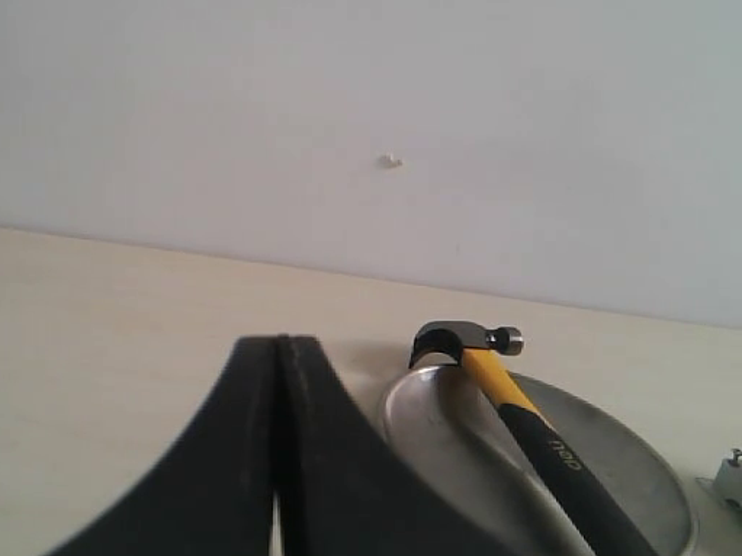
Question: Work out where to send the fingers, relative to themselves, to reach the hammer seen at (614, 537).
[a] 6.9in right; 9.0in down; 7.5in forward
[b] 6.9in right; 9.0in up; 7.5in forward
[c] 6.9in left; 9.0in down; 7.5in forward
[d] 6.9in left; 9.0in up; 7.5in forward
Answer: [a]

